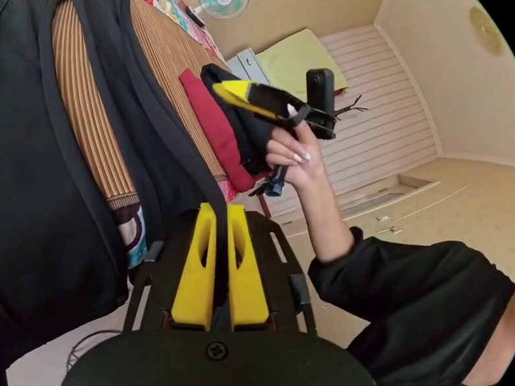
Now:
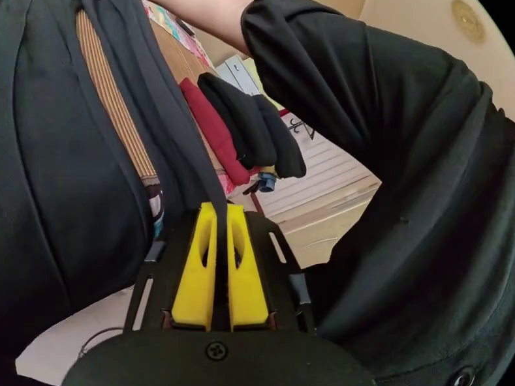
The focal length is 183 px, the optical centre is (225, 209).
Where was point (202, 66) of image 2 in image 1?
[210, 57]
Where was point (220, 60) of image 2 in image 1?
[231, 53]
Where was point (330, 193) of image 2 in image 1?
[339, 196]
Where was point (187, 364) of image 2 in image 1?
on the gripper
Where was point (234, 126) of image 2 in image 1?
[238, 126]
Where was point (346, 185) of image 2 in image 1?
[356, 189]
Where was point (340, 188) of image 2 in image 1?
[349, 191]
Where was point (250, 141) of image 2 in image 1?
[255, 143]
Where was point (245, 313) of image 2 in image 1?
on the gripper
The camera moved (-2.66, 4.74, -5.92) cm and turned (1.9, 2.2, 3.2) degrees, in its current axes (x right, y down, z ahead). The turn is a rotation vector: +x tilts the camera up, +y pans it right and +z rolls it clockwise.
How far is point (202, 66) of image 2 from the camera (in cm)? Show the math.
Same point in image 1: (210, 57)
Lens distortion: too large to triangulate
Estimated depth ≈ 107.5 cm
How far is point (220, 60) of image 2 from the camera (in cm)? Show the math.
Same point in image 1: (231, 53)
Lens distortion: too large to triangulate
Estimated depth ≈ 221.7 cm
